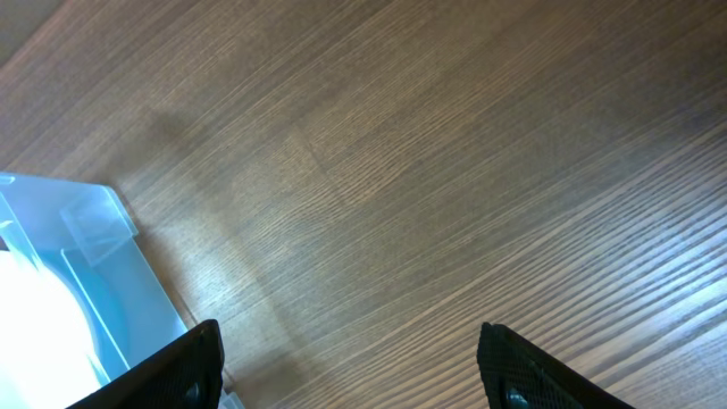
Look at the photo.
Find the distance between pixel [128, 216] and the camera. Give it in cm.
40.8cm

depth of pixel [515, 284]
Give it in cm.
33.7cm

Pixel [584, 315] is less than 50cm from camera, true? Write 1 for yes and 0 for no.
1

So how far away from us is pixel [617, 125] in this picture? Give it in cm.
31.7cm

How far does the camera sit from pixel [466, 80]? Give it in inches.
13.3in

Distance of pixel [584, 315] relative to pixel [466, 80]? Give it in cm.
23.8cm

